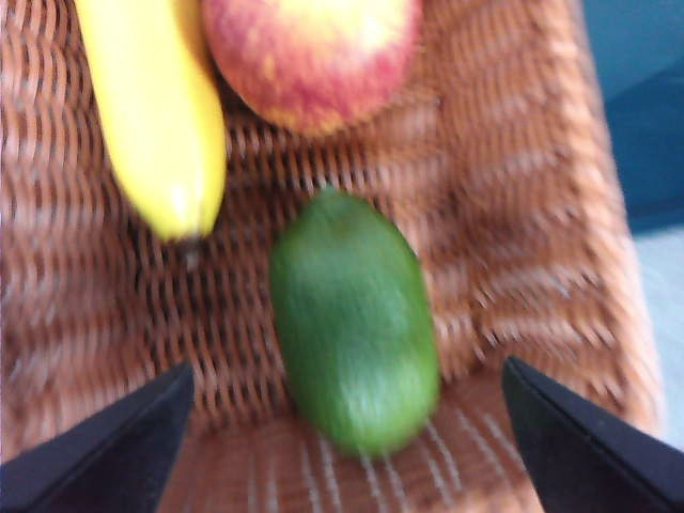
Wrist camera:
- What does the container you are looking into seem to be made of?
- It seems to be made of woven brown wicker or a similar material.
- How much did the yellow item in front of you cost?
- I can't tell its price.
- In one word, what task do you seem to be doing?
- Grasping
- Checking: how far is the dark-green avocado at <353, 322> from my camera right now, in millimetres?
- 143 mm
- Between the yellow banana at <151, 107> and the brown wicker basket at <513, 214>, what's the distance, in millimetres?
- 128 mm
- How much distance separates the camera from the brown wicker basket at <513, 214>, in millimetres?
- 178 mm
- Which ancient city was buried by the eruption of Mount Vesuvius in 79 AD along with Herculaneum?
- The Roman city of Pompeii was buried by that eruption.
